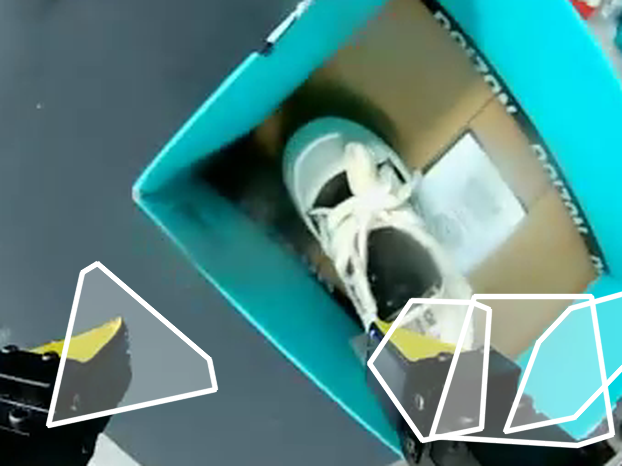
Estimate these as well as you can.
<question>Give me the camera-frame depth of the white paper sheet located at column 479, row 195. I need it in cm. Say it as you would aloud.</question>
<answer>thirty-six centimetres</answer>
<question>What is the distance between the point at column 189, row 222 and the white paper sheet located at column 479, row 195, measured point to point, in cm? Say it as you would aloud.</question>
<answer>twenty-seven centimetres</answer>
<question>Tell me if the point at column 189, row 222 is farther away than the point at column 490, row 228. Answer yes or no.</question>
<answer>no</answer>
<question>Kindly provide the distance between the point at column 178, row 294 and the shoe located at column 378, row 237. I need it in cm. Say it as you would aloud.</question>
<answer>twenty-two centimetres</answer>
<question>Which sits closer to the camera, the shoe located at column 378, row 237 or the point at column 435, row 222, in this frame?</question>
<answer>the shoe located at column 378, row 237</answer>
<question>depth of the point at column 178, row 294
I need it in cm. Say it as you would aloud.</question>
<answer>thirty-nine centimetres</answer>
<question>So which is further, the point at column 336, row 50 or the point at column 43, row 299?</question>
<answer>the point at column 43, row 299</answer>
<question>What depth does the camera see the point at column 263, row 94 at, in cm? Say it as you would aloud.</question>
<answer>twenty-six centimetres</answer>
